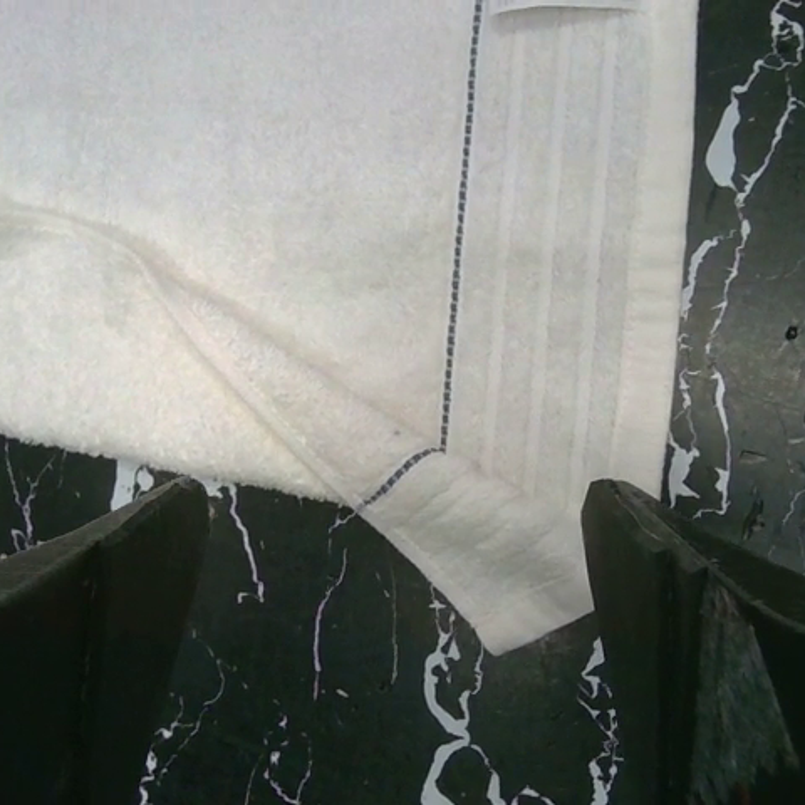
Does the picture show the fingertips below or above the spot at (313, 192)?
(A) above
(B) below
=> (B)
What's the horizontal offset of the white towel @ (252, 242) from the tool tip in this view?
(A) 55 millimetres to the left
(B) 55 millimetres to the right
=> (A)
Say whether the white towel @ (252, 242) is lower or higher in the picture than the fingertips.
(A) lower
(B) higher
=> (B)
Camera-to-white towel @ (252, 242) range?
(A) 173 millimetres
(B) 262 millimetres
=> (B)
